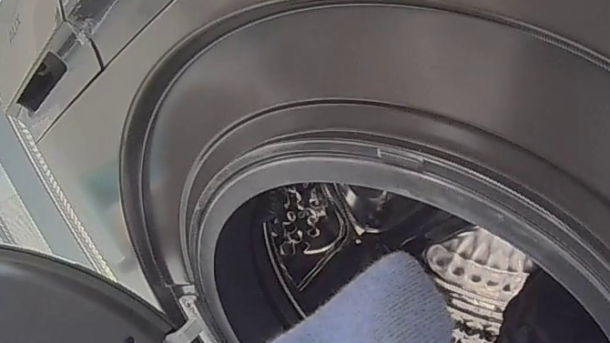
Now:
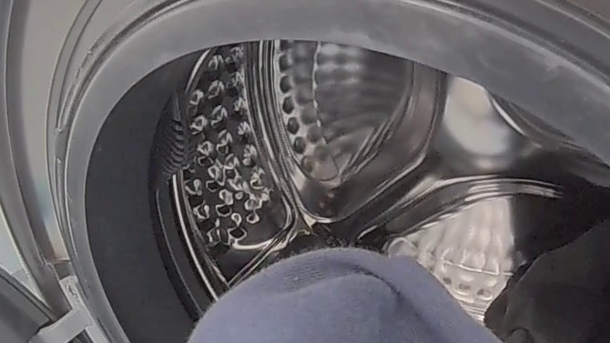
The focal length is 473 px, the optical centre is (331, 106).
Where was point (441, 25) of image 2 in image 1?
[447, 192]
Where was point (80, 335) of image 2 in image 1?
[196, 338]
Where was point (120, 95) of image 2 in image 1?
[248, 196]
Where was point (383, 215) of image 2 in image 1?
[421, 227]
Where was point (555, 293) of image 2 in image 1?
[554, 295]
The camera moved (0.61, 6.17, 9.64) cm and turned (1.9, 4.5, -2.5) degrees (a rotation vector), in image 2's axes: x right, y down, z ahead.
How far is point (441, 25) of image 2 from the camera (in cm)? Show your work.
Same point in image 1: (447, 192)
Lens distortion: small
Corrected for the turn = (447, 192) rotated by (-1.9, -4.5, 2.5) degrees = (405, 211)
Disparity in y = 211 - 25 = 186 px
Pixels from centre = 211 - 106 = 105 px
Depth = (focal length * move down - pixels from centre * move ahead) / disparity = (473 * 6.17 - 105 * 9.64) / 186 = (2918.41 - 1012.2) / 186 = 1906.21 / 186 = 10.2 cm
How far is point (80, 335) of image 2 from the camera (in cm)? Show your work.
Same point in image 1: (196, 338)
Lens distortion: too large to triangulate
Estimated depth ~ 26.4 cm
